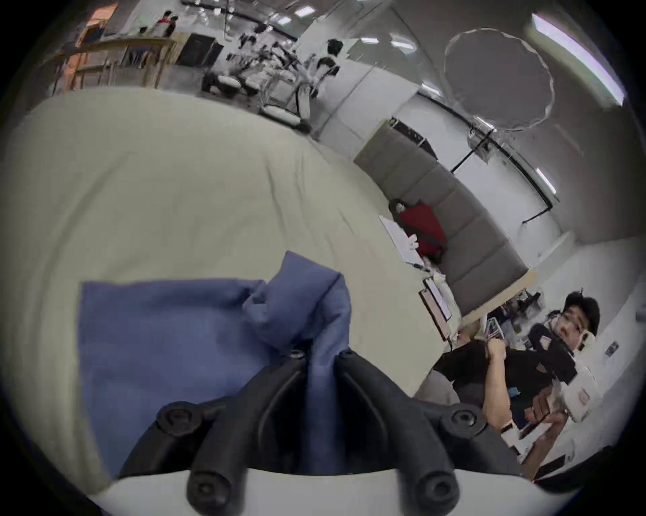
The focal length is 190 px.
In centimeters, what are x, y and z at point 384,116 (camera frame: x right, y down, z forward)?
(85.0, -198.1, 209.9)

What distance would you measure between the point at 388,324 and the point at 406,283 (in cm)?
19.8

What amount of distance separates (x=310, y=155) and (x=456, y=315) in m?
0.84

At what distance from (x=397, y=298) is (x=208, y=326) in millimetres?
379

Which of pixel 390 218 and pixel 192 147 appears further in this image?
pixel 390 218

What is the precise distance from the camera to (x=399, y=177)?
0.90m

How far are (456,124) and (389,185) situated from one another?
23.030 ft

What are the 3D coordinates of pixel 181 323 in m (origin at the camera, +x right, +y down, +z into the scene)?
(-0.112, 0.051, 0.119)

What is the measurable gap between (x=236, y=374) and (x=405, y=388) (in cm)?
27.4

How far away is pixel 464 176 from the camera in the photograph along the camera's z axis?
185.49 inches

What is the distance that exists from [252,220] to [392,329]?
0.31 m

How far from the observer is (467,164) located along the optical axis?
4537 mm

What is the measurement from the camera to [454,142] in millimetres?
4672

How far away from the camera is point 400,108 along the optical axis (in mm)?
1963

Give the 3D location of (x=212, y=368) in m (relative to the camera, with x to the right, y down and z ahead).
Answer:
(-0.082, 0.081, 0.111)

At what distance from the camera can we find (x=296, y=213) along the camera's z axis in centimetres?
35.9

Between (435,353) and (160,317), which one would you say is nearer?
(160,317)

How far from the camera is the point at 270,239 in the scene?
27.5 cm

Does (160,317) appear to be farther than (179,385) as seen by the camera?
Yes

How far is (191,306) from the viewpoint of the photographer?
0.431 ft

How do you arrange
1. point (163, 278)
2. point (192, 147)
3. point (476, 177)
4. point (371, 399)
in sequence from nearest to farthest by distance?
point (371, 399), point (163, 278), point (192, 147), point (476, 177)

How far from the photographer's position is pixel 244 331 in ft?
0.47

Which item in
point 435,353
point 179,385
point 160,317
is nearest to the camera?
point 179,385
